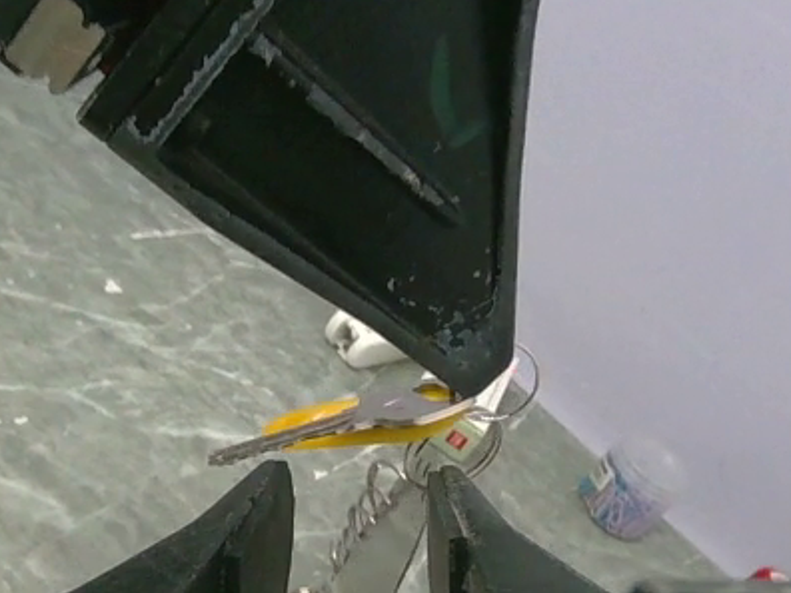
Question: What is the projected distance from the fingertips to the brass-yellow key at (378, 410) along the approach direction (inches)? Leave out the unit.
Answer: 0.6

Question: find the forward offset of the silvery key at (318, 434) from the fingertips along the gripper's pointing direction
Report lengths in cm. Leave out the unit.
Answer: 1.4

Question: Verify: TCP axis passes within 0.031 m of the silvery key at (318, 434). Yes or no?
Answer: Yes

